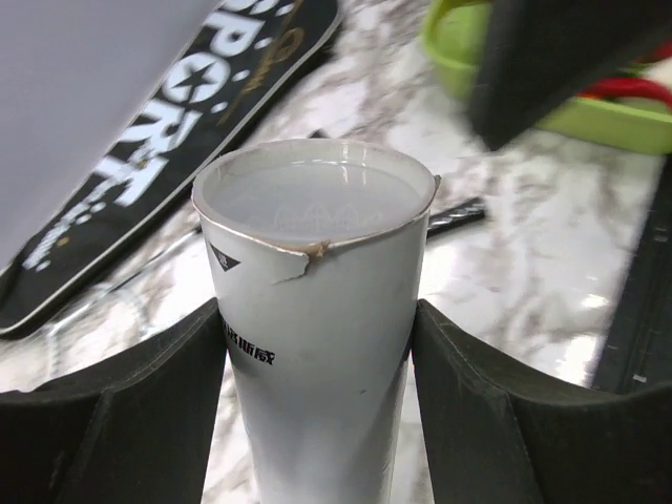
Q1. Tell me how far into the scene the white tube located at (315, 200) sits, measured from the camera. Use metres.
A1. 0.109 metres

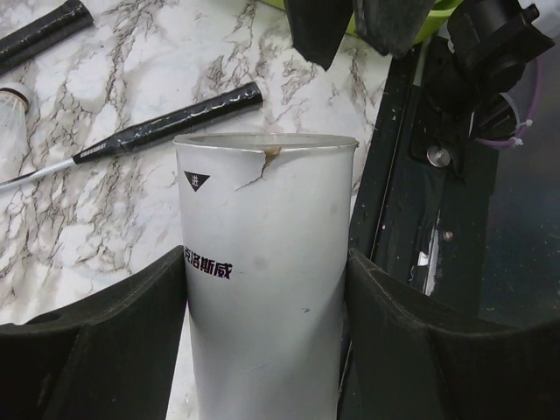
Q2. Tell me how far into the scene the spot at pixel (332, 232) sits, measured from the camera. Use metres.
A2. 0.114 metres

